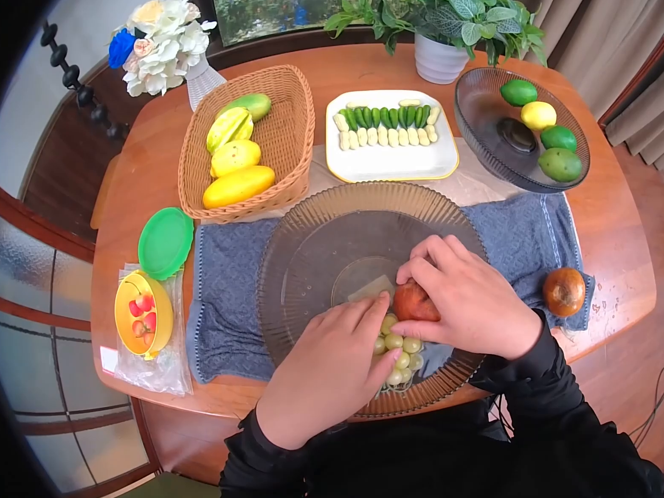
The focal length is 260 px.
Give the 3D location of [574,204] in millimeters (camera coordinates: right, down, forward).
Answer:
(450, -84, 329)

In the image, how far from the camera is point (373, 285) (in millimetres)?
331

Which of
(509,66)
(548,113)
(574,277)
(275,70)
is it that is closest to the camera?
(574,277)

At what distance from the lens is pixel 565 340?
0.276m

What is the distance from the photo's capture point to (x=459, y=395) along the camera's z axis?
0.288 m

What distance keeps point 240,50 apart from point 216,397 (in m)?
0.825

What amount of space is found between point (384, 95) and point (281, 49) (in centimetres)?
42.9

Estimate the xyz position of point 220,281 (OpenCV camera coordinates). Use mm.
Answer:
(-171, 48, 371)

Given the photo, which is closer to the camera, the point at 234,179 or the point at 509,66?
the point at 234,179

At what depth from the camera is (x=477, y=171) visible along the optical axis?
37.2cm

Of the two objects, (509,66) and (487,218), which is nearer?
(487,218)

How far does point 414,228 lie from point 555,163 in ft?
0.783

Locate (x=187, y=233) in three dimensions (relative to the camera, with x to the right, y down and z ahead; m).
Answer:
(-0.246, -0.025, 0.391)

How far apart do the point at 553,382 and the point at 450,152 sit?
1.143ft

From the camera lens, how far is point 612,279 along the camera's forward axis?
0.919ft

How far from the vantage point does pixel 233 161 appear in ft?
1.182

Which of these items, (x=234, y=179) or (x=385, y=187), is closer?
(x=385, y=187)

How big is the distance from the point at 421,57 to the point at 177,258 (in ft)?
1.897

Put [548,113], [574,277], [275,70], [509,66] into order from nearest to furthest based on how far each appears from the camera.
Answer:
[574,277] < [548,113] < [275,70] < [509,66]

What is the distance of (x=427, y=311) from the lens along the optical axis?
25.2 centimetres

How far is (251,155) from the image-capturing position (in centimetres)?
37.2

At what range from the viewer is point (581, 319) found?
273mm

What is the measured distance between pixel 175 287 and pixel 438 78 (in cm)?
63.0
